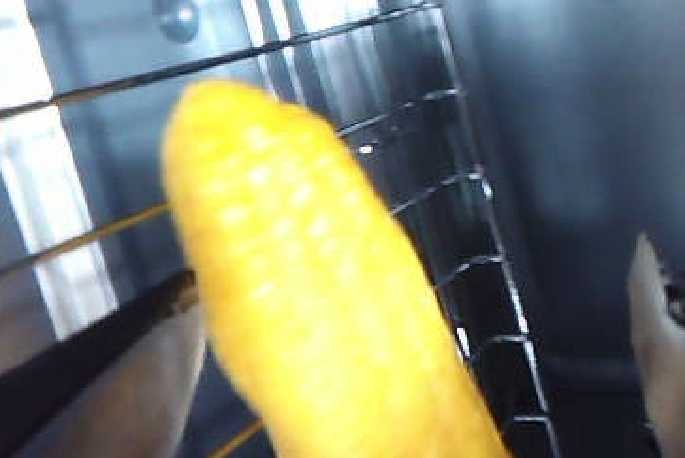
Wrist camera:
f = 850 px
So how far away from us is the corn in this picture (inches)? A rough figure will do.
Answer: I'd say 5 in.
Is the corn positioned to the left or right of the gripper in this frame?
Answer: Left.
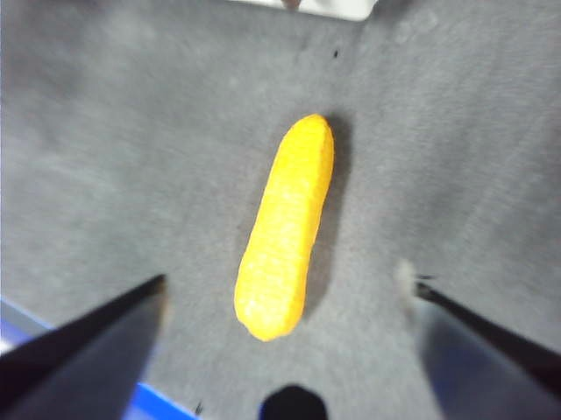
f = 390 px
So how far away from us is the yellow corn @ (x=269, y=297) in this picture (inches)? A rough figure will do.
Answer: I'd say 9 in.
